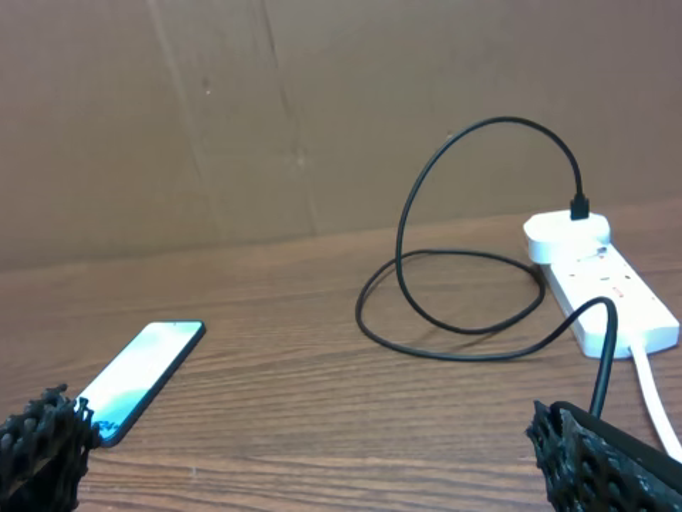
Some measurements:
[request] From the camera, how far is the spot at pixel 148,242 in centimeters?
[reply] Approximately 72.0 cm.
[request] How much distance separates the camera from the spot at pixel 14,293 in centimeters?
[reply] Approximately 68.3 cm.
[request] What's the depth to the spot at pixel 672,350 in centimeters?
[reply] Approximately 34.1 cm.
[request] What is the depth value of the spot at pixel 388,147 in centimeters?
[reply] Approximately 58.7 cm.
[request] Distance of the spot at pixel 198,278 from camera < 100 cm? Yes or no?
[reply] Yes.
